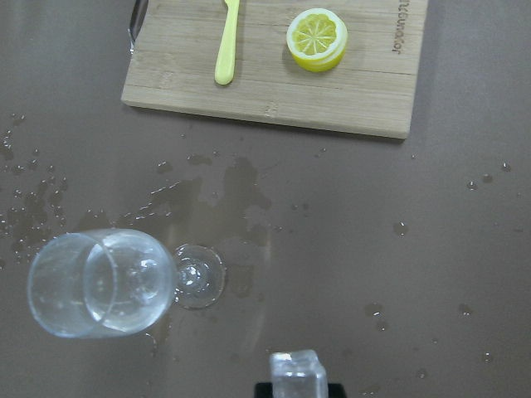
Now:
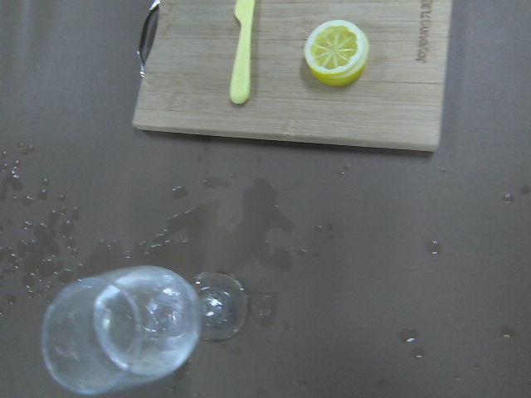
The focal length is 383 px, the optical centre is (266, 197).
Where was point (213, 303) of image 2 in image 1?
[192, 272]
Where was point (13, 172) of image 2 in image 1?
[5, 142]
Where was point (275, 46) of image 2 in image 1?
[261, 31]
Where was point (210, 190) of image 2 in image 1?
[193, 167]
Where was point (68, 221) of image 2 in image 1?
[57, 191]
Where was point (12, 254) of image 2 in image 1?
[2, 220]
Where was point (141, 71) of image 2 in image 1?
[131, 49]
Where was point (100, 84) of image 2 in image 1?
[91, 60]
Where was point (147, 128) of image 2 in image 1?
[135, 105]
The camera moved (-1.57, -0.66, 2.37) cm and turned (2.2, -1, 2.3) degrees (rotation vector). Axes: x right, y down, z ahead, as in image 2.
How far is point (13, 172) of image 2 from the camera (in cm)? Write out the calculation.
Same point in image 1: (5, 142)
Lens distortion: small
Without the rotation = (5, 142) rotated by (-2.2, 1, -2.3) degrees = (14, 168)
Parallax in y = 168 − 172 = -4 px, too small to triangulate
Estimated depth ≈ 48.6 cm
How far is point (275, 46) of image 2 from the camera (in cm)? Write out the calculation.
Same point in image 1: (261, 31)
Lens distortion: small
Without the rotation = (261, 31) rotated by (-2.2, 1, -2.3) degrees = (261, 48)
Parallax in x = 261 − 275 = -14 px
Pixels from centre = 261 − 266 = -5 px
Depth = (focal length × move right − pixels from centre × move ahead) / parallax = (383 × (-1.57) − (-5) × 2.37) / (-14) = (-601.31 − (-11.85)) / (-14) = -589.46 / (-14) = 42.1 cm
